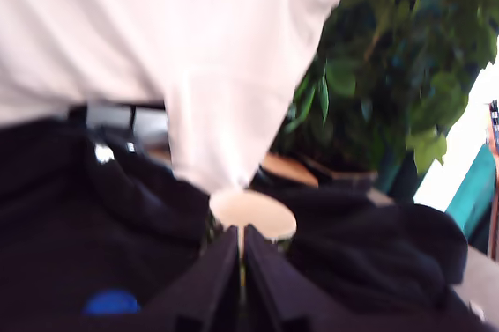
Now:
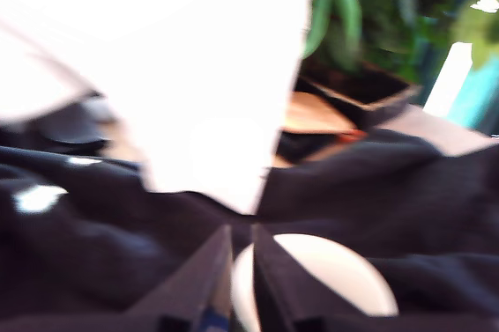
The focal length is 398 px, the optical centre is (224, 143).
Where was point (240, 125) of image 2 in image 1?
[235, 145]
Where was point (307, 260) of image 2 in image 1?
[254, 204]
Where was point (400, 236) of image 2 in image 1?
[330, 240]
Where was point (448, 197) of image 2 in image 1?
[370, 227]
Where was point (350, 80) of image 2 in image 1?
[328, 159]
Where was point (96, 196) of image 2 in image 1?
[136, 168]
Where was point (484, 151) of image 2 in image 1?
[405, 208]
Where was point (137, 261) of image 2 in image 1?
[153, 206]
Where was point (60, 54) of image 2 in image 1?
[146, 71]
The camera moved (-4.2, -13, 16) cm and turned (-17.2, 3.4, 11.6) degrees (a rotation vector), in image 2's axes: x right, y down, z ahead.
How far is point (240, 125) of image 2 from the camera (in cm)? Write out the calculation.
Same point in image 1: (235, 145)
Lens distortion: small
Without the rotation = (235, 145) rotated by (17.2, -3.4, -11.6) degrees = (199, 23)
Parallax in y = 23 - 125 = -102 px
Pixels from centre = 23 - 143 = -120 px
Depth = (focal length * move down - pixels from centre * move ahead) / parallax = (398 * (-13) - (-120) * 16) / (-102) = (-5174 - (-1920)) / (-102) = -3254 / (-102) = 31.9 cm
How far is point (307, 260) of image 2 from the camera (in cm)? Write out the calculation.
Same point in image 1: (254, 204)
Lens distortion: small
Without the rotation = (254, 204) rotated by (17.2, -3.4, -11.6) degrees = (230, 80)
Parallax in y = 80 - 260 = -180 px
Pixels from centre = 80 - 143 = -63 px
Depth = (focal length * move down - pixels from centre * move ahead) / parallax = (398 * (-13) - (-63) * 16) / (-180) = (-5174 - (-1008)) / (-180) = -4166 / (-180) = 23.1 cm
